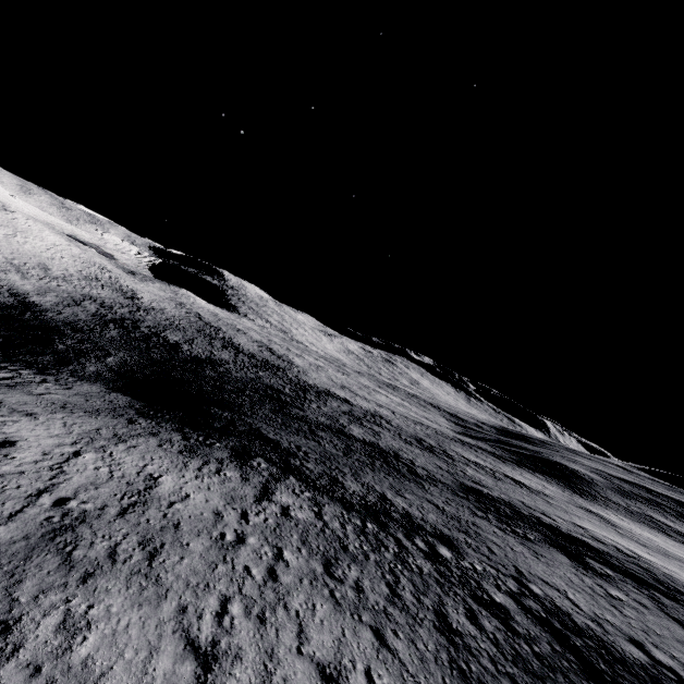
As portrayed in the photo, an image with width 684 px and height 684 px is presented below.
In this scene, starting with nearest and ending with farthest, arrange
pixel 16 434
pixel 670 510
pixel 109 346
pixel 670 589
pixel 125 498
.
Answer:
pixel 125 498, pixel 16 434, pixel 670 589, pixel 109 346, pixel 670 510

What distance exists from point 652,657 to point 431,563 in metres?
9.15

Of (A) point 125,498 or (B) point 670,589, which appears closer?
(A) point 125,498

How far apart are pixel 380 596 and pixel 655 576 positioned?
24654 mm

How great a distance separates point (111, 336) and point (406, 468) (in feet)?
176

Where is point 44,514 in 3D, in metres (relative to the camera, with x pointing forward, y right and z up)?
(11.50, -9.87, -5.75)

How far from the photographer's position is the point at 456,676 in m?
10.5

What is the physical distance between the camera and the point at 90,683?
687cm

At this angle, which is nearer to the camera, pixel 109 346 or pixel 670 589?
pixel 670 589

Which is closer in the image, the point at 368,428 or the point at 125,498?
the point at 125,498

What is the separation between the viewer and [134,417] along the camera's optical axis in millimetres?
27991

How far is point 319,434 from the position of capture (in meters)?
38.6

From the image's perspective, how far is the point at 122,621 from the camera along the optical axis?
846 centimetres

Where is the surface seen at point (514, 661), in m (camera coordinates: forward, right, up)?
(11.98, 5.89, -10.96)

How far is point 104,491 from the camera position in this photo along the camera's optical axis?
1426cm

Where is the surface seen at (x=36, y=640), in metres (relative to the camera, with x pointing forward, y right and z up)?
(7.29, -6.41, -6.29)

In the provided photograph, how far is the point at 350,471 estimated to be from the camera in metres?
29.0

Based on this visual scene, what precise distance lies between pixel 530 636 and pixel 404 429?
153 ft

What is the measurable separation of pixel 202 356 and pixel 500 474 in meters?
54.0

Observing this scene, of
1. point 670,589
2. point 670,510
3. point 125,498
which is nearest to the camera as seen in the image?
point 125,498

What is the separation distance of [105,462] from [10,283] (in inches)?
2652

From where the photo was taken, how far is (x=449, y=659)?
11.1 meters

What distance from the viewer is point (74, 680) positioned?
22.4 feet
